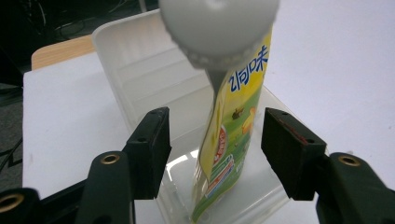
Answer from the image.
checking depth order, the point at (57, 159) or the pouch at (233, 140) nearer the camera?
pouch at (233, 140)

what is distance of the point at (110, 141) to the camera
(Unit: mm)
241

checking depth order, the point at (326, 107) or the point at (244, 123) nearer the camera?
point at (244, 123)

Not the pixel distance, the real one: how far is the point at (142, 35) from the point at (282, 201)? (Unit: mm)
239

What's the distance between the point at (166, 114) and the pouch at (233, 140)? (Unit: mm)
73

